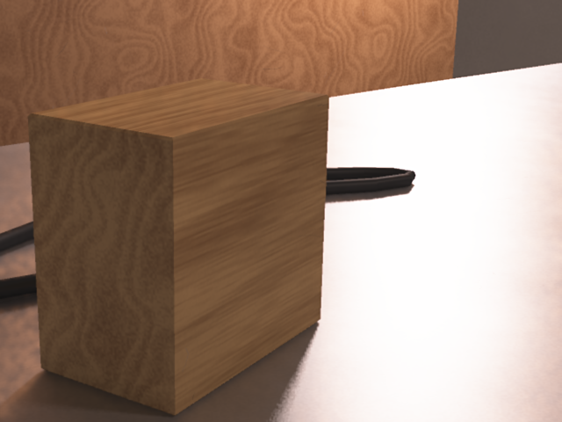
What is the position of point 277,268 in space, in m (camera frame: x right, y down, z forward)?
(-0.001, 0.014, 0.230)

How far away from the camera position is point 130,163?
0.194 metres

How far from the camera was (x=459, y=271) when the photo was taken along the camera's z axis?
0.964 ft

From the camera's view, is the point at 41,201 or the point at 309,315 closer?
the point at 41,201

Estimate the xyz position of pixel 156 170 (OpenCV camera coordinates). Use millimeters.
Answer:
(-25, -8, 191)

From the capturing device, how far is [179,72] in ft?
2.728

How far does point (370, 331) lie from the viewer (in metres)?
0.249

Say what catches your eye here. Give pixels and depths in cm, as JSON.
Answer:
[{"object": "block", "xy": [176, 234], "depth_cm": 19.3}]

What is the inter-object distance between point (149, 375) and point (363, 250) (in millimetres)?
121

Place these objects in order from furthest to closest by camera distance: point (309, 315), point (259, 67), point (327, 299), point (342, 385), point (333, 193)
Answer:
point (259, 67) > point (333, 193) > point (327, 299) > point (309, 315) > point (342, 385)

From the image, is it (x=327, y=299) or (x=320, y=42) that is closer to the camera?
(x=327, y=299)

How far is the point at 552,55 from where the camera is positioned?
354.5 centimetres

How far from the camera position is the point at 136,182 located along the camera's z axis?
0.637 ft

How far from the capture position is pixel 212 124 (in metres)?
0.200

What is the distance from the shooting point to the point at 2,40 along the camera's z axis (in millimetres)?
713

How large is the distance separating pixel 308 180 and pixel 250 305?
0.035 m

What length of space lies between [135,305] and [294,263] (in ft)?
0.160

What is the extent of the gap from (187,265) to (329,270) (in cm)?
10.0
